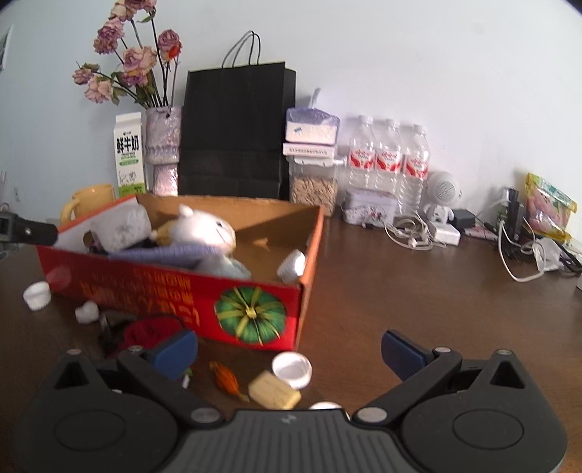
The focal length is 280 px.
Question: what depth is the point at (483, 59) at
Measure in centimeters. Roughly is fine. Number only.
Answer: 47

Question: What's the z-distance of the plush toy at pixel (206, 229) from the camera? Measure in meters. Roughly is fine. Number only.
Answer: 0.27

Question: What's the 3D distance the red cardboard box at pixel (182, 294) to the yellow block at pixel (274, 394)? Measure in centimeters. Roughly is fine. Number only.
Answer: 11

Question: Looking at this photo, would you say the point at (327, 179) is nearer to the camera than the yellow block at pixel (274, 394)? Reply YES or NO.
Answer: NO

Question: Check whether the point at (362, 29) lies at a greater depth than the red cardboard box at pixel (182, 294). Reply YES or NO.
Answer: YES

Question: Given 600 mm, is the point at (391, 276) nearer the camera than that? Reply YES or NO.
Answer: YES

